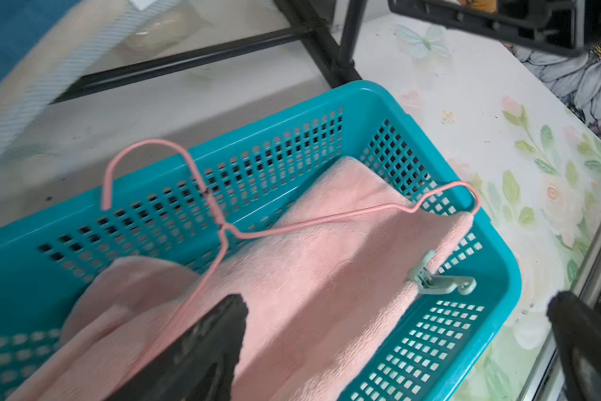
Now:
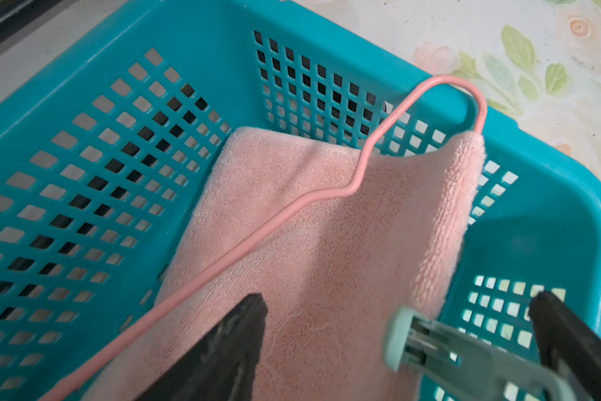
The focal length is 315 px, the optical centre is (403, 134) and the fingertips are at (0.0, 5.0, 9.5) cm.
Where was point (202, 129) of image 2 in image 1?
[323, 144]
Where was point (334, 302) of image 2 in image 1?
[369, 266]
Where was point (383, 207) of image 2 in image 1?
[409, 232]
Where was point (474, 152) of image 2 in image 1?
[466, 222]
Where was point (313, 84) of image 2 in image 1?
[400, 155]
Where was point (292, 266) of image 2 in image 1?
[353, 239]
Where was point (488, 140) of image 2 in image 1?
[475, 220]
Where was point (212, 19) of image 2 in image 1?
[370, 104]
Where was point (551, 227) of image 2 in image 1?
[488, 282]
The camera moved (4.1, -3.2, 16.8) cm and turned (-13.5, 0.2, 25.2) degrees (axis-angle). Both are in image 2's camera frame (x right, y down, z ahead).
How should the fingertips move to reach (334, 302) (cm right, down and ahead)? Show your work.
Same point in image 1: (369, 266)
Lens distortion: small
Without the rotation = (369, 266) rotated by (13.5, -0.2, -25.2) degrees = (410, 189)
Parallax in y = 189 - 302 = -113 px
Pixels from centre = 189 - 134 = 55 px
Depth = (focal length * move down - pixels from centre * move ahead) / parallax = (315 * (-3.2) - 55 * 16.8) / (-113) = (-1008 - 924) / (-113) = -1932 / (-113) = 17.1 cm
Right of the camera ≈ -3.7 cm
Down from the camera ≈ 8.5 cm
Offset = (right, down, depth) - fingertips = (-3.7, 8.5, 17.1) - (0.0, 5.0, 9.5) = (-3.7, 3.5, 7.6) cm
Would closing now pinch that exact spot? no
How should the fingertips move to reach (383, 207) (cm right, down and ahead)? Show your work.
Same point in image 1: (409, 232)
Lens distortion: small, but non-square pixels can throw off triangulation
Estimated depth ≈ 18.3 cm
Right of the camera ≈ -1.2 cm
Down from the camera ≈ 3.9 cm
Offset = (right, down, depth) - fingertips = (-1.2, 3.9, 18.3) - (0.0, 5.0, 9.5) = (-1.2, -1.1, 8.8) cm
Would closing now pinch that exact spot? no
